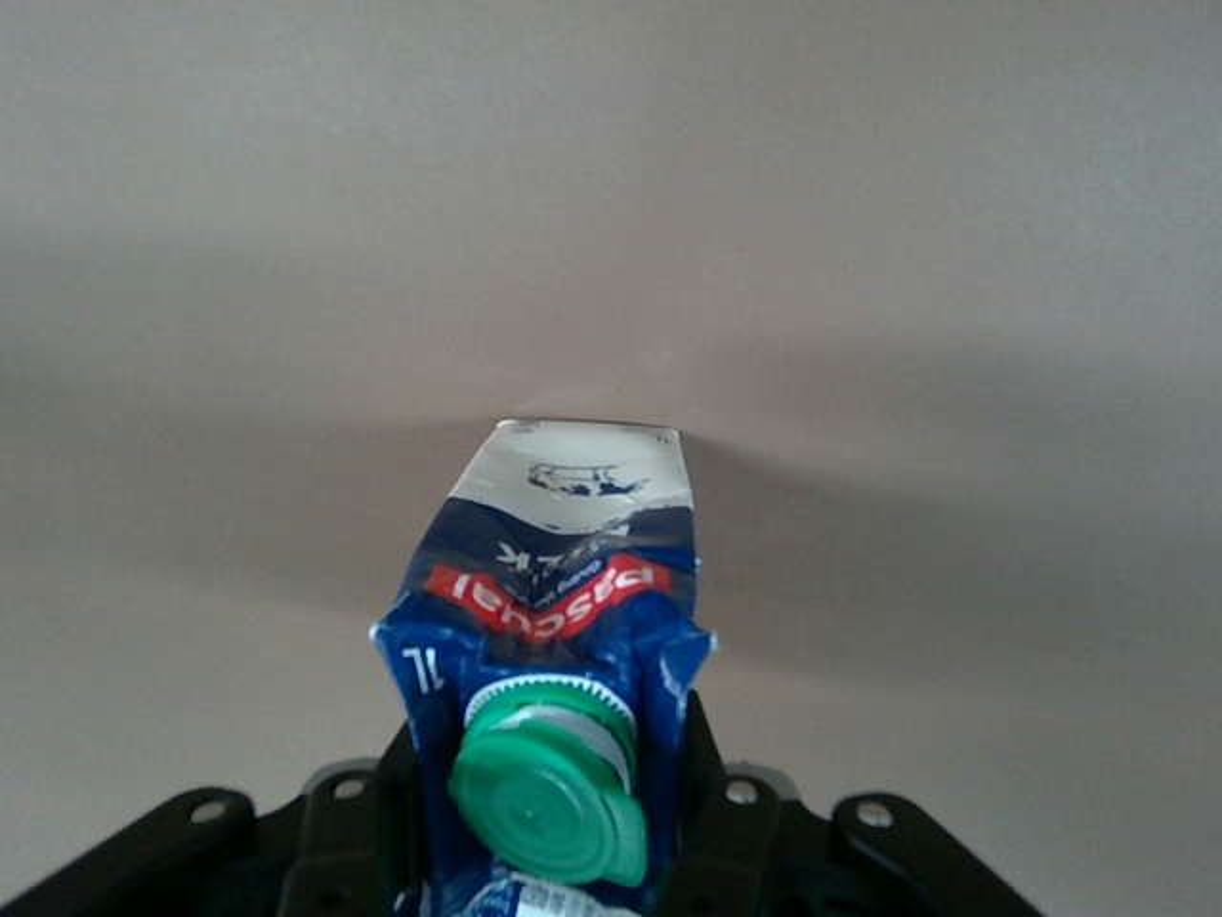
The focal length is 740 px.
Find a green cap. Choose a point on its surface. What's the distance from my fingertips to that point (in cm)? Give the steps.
Where the fingertips would meet: at (567, 730), depth ≈ 16.4 cm
Green cap: at (545, 765), depth ≈ 11.8 cm
Forward = object depth − fingertip depth = 11.8 − 16.4 = -4.6 cm
Right of the fingertips ≈ -0.1 cm
Down from the fingertips ≈ -1.1 cm
Total distance = √(forward² + right² + down²) = √((-4.6)² + (-0.1)² + (-1.1)²) = 4.7 cm
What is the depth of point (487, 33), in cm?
26.3
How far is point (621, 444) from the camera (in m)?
0.284
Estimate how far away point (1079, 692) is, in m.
0.327
